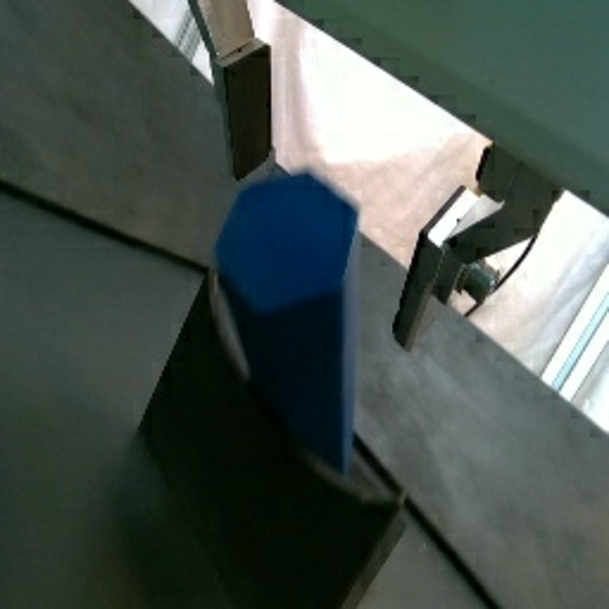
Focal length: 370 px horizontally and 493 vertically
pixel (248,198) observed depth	0.13 m.
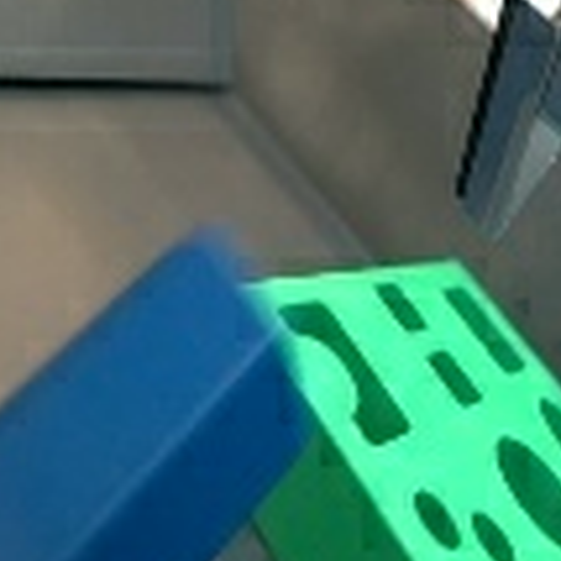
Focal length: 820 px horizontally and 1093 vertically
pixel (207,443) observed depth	0.17 m.
